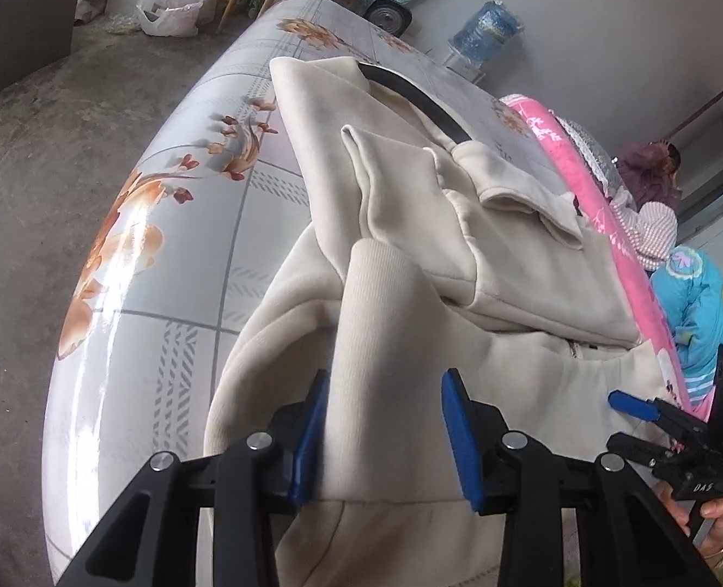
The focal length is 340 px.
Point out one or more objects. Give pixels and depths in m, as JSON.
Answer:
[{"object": "bed", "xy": [170, 255], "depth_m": 0.121}]

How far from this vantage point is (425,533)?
10.5 centimetres

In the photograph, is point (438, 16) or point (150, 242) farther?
point (438, 16)

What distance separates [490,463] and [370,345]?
0.179 feet

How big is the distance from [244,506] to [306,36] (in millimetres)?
401

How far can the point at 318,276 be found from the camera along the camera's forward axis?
0.13 m

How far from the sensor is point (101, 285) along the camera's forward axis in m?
0.11

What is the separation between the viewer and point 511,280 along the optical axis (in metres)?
0.20

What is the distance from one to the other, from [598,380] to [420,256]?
206 mm

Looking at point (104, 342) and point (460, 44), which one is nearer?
point (104, 342)

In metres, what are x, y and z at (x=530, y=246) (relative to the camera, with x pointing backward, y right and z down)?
(-0.276, 0.153, -0.043)

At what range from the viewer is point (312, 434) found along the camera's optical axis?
0.283 feet

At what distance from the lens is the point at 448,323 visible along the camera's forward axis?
0.15m

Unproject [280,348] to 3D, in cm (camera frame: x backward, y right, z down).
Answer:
(-11.1, -2.8, 1.8)

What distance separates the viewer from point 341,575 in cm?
8.2

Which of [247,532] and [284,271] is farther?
[284,271]

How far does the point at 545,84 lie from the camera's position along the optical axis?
1699 millimetres

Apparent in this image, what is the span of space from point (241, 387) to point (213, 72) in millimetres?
254
